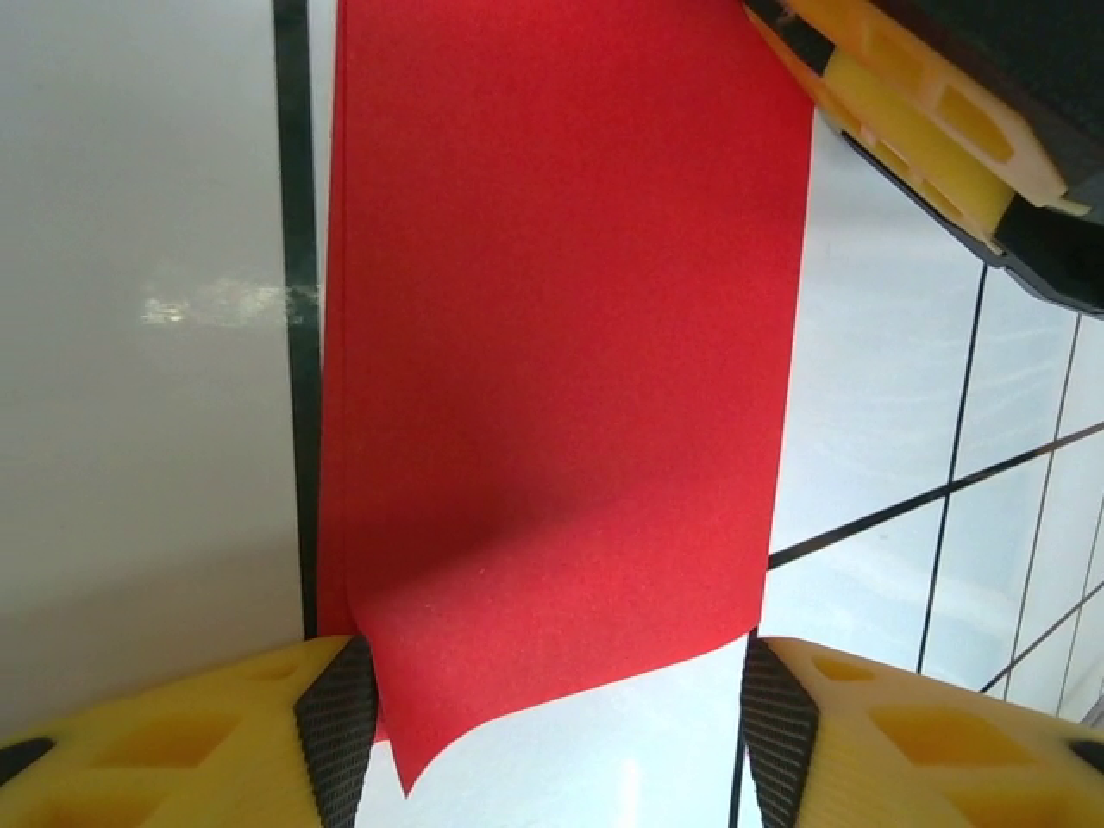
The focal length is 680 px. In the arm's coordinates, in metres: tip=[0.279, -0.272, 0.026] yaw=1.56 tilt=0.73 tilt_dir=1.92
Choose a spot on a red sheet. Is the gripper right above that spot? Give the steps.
Red sheet: at (570, 219)
Going straight down, the gripper lands at: (487, 617)
Error right in the image ≈ 0.016 m
Error up in the image ≈ 0.061 m
Image right, in the arm's axes = (cos(yaw), sin(yaw)) = (cos(1.56), sin(1.56)) = (0.011, 1.000)
Image up, in the arm's axes = (-sin(yaw), cos(yaw)) = (-1.000, 0.011)
Move = error right * image right + error up * image up = 0.016 * (0.011, 1.000) + 0.061 * (-1.000, 0.011) = (-0.061, 0.017) m
Goal = tip + move = (0.279, -0.272) + (-0.061, 0.017) = (0.218, -0.255) m
Distance to move = sqrt((-0.061)^2 + 0.017^2) = 0.063 m
Lined up (within 0.02 m)? 0.063 >= 0.02, so no
